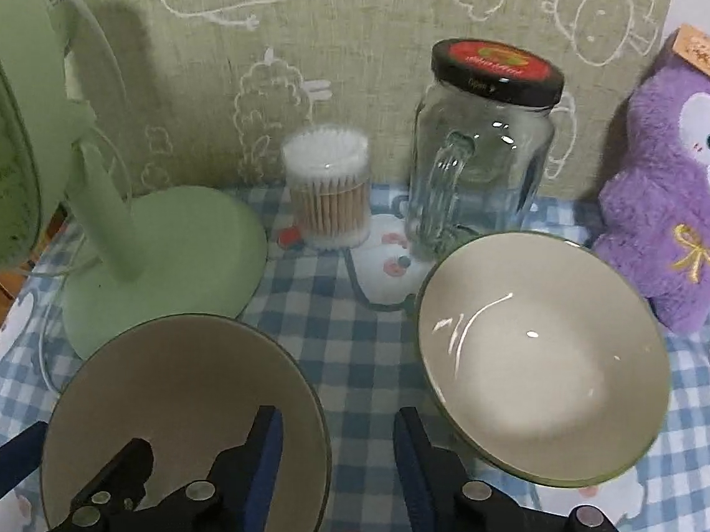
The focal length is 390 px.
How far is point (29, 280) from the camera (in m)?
0.280
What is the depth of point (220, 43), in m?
0.206
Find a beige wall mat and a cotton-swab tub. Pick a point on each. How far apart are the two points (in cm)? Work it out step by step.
Beige wall mat: pixel (402, 19), depth ≈ 18.6 cm
Cotton-swab tub: pixel (331, 193), depth ≈ 22.3 cm
Difference across the image ≈ 12.4 cm
Depth difference = 22.3 - 18.6 = 3.7 cm
Total distance = √(difference across the image² + depth difference²) = √(12.4² + 3.7²) = 12.9 cm
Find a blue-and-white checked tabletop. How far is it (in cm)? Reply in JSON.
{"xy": [359, 343], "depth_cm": 22.5}
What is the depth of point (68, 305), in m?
0.239
